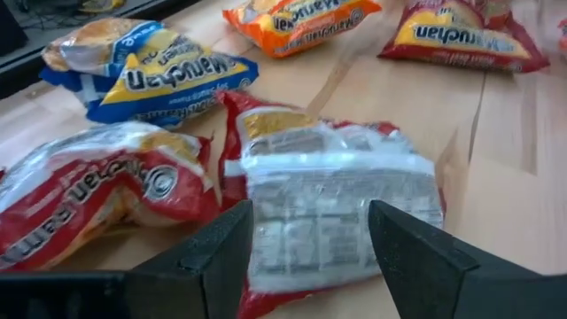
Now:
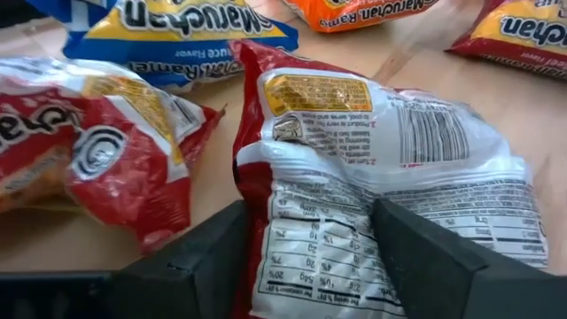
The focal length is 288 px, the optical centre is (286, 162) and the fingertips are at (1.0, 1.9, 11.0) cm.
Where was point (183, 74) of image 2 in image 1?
[176, 116]
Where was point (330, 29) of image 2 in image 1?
[282, 54]
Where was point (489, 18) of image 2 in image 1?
[405, 26]
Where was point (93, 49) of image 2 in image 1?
[109, 111]
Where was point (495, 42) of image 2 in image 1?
[412, 46]
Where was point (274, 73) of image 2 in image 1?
[247, 115]
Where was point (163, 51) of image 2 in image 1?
[160, 103]
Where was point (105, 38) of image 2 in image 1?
[117, 102]
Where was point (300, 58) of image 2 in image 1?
[263, 101]
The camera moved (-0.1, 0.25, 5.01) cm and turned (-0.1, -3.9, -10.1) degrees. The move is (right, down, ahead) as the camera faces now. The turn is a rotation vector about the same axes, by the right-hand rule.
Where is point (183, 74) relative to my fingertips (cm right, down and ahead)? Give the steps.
Match in image 1: (176, 116)
Lens distortion: small
With the camera's turn undone = (176, 116) rotated by (0.1, 3.9, 10.1) degrees = (207, 100)
Disparity in y = 100 − 74 = 26 px
Pixels from centre = 100 − 162 = -62 px
Depth = (focal length × move down − pixels from centre × move ahead) ÷ disparity = (288 × 0.25 − (-62) × 5.01) ÷ 26 = (72 − (-310.62)) ÷ 26 = 382.62 ÷ 26 = 14.7 cm
Right of the camera = (x − centre x) × depth ÷ focal length = (183 − 286) × 14.7 ÷ 288 = -5.3 cm
Down from the camera = (y − centre y) × depth ÷ focal length = (74 − 162) × 14.7 ÷ 288 = -4.5 cm
Offset = (right, down, depth) − fingertips = (-5.3, -4.5, 14.7) − (1.0, 1.9, 11.0) = (-6.3, -6.4, 3.7) cm
Between the fingers? no
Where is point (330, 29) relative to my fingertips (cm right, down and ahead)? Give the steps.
Match in image 1: (282, 54)
Lens distortion: small
With the camera's turn undone = (282, 54) rotated by (0.1, 3.9, 10.1) degrees = (321, 56)
Disparity in y = 56 − 29 = 27 px
Pixels from centre = 56 − 162 = -106 px
Depth = (focal length × move down − pixels from centre × move ahead) ÷ disparity = (288 × 0.25 − (-106) × 5.01) ÷ 27 = (72 − (-531.06)) ÷ 27 = 603.06 ÷ 27 = 22.3 cm
Right of the camera = (x − centre x) × depth ÷ focal length = (330 − 286) × 22.3 ÷ 288 = 3.4 cm
Down from the camera = (y − centre y) × depth ÷ focal length = (29 − 162) × 22.3 ÷ 288 = -10.3 cm
Offset = (right, down, depth) − fingertips = (3.4, -10.3, 22.3) − (1.0, 1.9, 11.0) = (2.4, -12.2, 11.3) cm
Between the fingers? no
